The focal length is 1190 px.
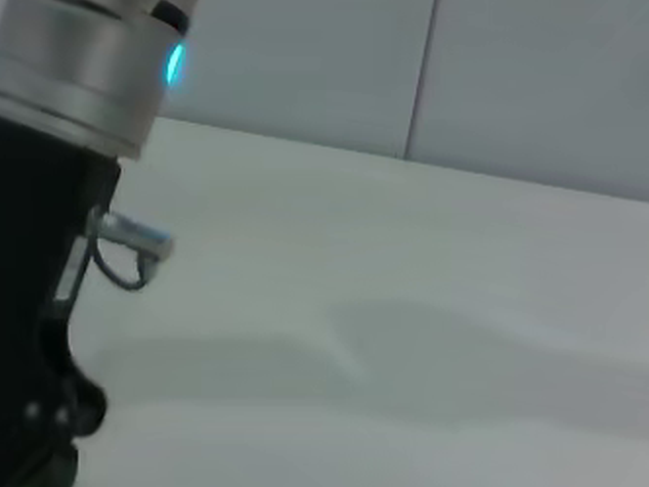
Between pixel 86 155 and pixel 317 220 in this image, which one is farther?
pixel 317 220

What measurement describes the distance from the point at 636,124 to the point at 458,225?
16.3cm

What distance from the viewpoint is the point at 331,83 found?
35.66 inches

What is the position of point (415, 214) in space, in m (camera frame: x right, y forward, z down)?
(0.061, 0.820, -0.020)

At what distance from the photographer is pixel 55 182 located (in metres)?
0.353

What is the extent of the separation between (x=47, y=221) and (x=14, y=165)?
0.065 feet

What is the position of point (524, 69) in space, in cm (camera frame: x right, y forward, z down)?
(14.1, 87.8, -12.3)

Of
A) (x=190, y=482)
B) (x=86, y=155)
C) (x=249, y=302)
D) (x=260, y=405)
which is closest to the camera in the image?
(x=86, y=155)

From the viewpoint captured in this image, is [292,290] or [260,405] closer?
[260,405]

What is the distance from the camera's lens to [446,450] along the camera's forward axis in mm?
547

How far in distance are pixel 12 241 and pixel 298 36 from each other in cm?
56.5

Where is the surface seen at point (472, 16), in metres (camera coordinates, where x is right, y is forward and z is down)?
(0.103, 0.869, -0.160)

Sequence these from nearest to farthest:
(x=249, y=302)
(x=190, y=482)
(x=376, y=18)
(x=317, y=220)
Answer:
(x=190, y=482)
(x=249, y=302)
(x=317, y=220)
(x=376, y=18)

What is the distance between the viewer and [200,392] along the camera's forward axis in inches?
22.06

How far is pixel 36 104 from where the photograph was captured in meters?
0.349

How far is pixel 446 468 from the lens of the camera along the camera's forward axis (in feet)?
1.750

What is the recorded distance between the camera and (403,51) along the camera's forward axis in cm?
88.7

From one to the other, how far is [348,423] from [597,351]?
0.176 metres

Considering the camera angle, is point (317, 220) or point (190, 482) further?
point (317, 220)

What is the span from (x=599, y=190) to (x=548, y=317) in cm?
23.6

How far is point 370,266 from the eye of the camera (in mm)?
728

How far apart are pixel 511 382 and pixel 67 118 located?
33.5 cm

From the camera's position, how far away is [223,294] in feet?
2.168
